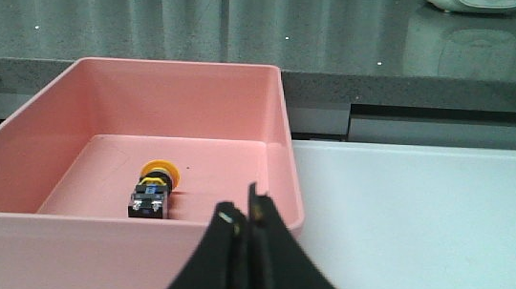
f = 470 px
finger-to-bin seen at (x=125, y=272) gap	205 mm
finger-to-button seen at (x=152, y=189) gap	316 mm
